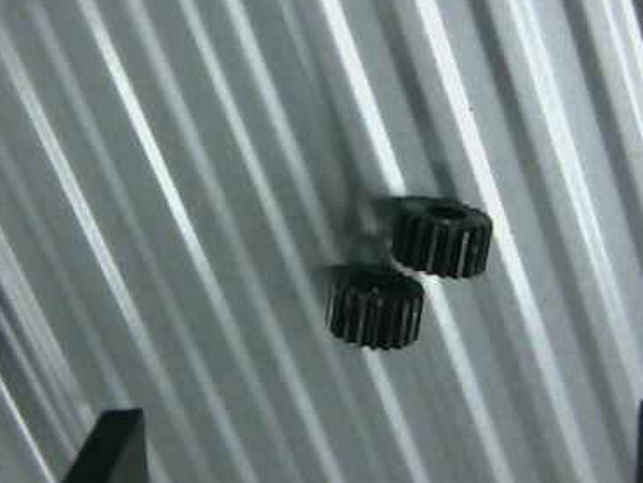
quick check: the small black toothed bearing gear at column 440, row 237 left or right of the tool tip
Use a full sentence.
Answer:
The lateral correction needed for the small black toothed bearing gear at column 440, row 237 is to the right.
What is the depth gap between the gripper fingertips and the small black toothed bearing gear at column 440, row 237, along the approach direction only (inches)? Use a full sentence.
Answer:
The forward offset of the small black toothed bearing gear at column 440, row 237 from the gripper's fingertips along the tool axis is 0.7 inches.
